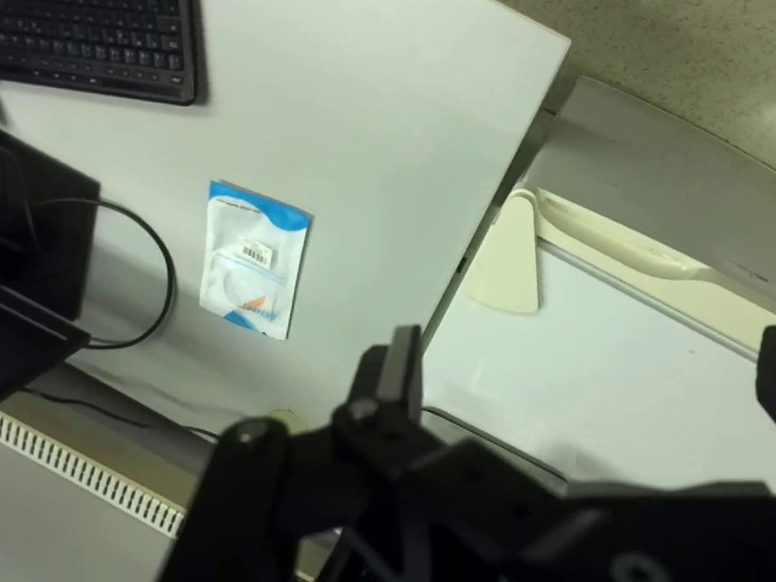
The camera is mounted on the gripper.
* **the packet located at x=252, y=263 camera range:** 73 cm.
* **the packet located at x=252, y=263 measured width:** 12 cm.
